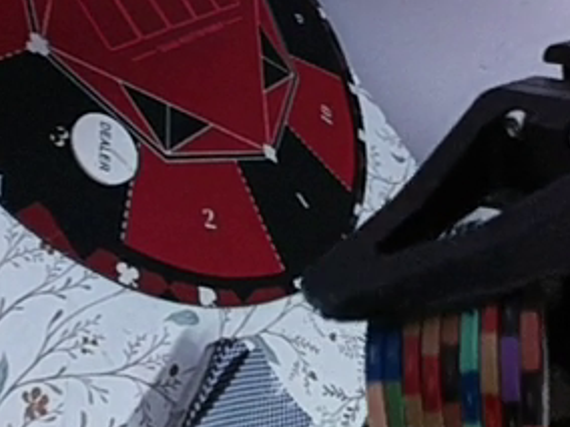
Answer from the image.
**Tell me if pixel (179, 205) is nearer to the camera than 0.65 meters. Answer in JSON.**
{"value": true}

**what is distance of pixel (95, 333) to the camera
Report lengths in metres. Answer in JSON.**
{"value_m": 0.351}

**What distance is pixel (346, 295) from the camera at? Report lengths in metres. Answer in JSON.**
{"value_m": 0.116}

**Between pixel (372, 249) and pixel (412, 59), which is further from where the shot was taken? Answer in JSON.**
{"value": "pixel (412, 59)"}

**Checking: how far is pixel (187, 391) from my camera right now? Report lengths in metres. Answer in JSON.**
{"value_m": 0.364}

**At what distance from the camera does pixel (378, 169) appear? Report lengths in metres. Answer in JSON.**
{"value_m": 0.661}

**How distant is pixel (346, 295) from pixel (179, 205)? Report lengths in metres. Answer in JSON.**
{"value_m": 0.330}

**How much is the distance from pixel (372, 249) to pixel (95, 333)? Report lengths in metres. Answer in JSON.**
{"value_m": 0.260}

